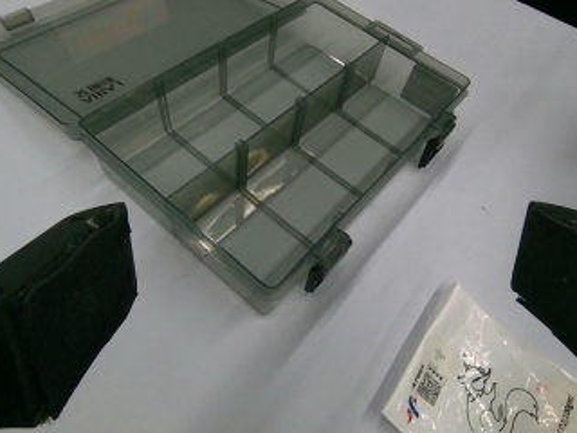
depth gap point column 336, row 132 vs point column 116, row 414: 0.10m
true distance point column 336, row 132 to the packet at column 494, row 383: 0.17m
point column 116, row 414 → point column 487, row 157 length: 0.27m
